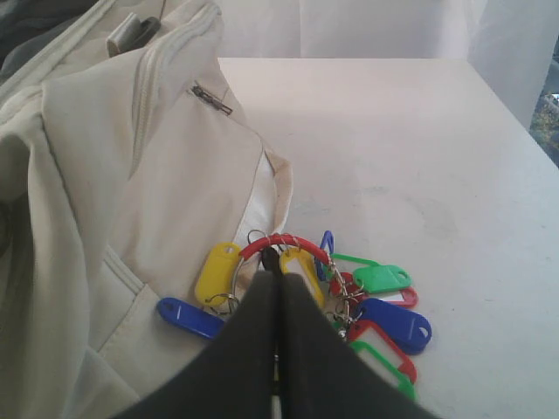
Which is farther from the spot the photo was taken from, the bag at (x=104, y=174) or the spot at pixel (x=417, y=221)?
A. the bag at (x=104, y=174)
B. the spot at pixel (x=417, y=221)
B.
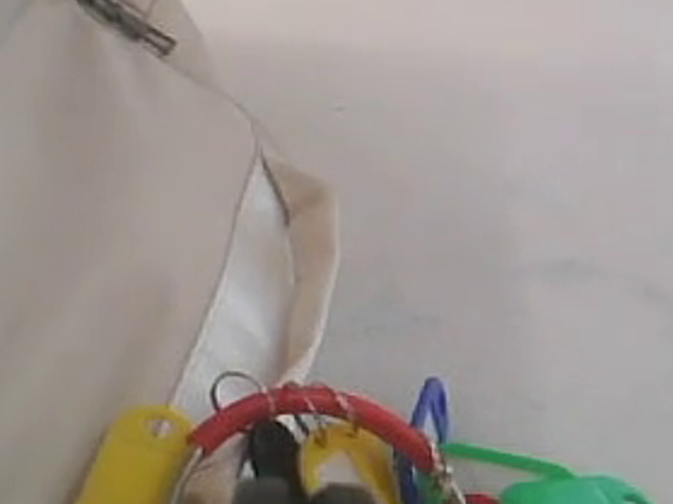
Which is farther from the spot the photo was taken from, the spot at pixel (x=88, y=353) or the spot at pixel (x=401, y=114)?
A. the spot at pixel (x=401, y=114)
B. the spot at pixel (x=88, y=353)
A.
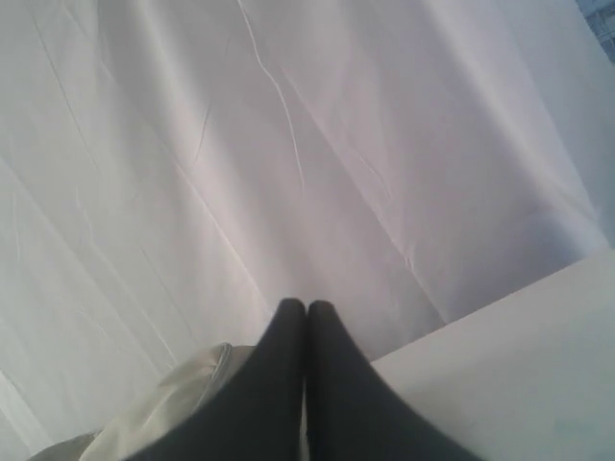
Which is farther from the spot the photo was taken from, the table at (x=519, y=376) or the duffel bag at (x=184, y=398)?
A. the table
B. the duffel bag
A.
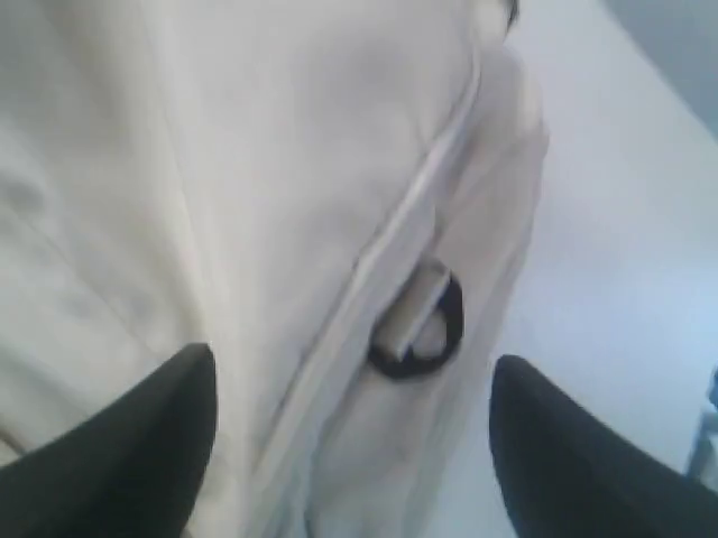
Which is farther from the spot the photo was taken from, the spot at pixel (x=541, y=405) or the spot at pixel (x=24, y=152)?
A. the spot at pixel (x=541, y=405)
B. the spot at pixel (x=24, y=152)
B.
